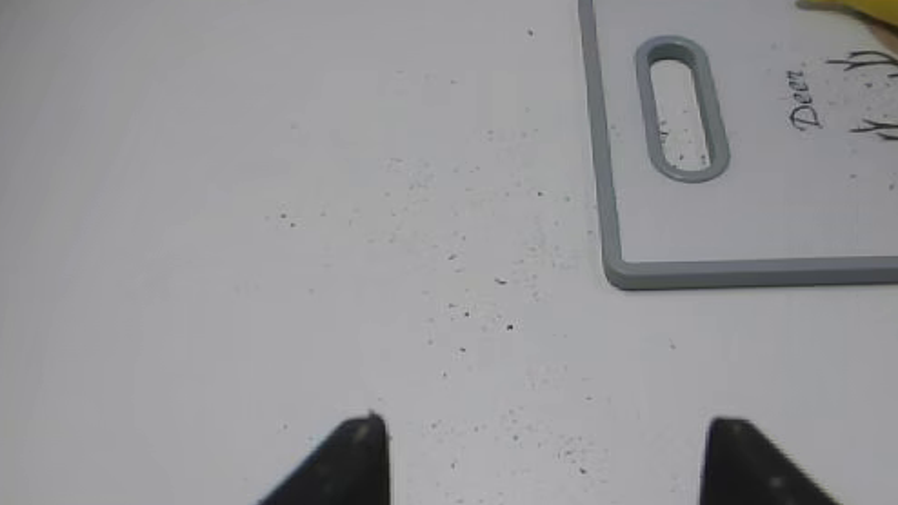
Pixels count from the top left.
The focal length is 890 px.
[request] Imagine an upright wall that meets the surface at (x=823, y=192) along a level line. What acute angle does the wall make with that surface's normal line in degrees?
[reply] About 1 degree
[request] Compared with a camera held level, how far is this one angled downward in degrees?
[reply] About 51 degrees
